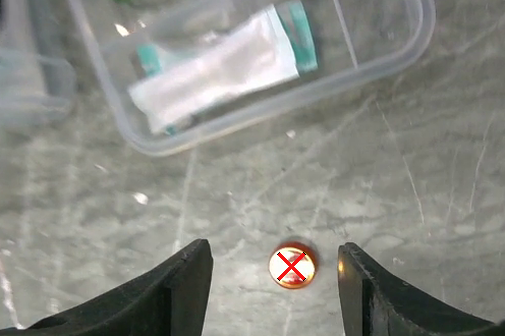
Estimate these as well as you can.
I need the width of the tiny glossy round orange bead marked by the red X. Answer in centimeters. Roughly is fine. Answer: 3
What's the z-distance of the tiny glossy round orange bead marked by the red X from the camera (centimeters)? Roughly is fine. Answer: 22
